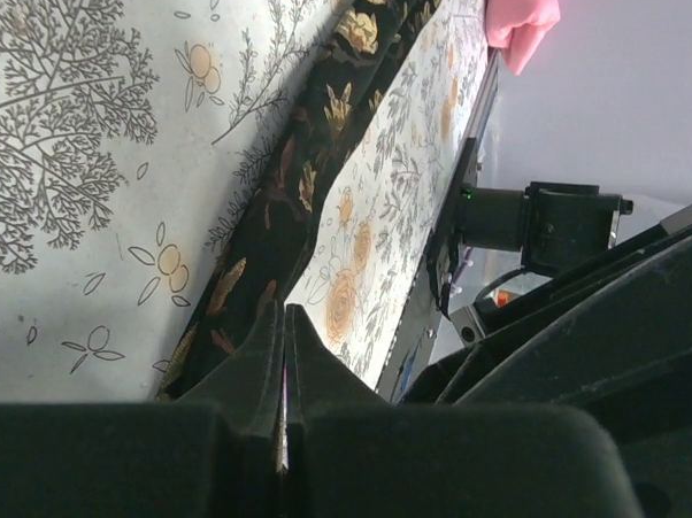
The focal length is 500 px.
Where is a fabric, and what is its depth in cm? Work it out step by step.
Location: (523, 4)
Edge pixels: (486, 20), (559, 20)
Size in pixels = 559 - 486 = 73 px
True size ~ 8.6 cm
Distance from the camera = focal length * true size / size in pixels = 500 * 8.6 / 73 = 58.9 cm
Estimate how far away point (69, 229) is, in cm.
11.6
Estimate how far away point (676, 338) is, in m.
0.106
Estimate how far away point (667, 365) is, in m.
0.107
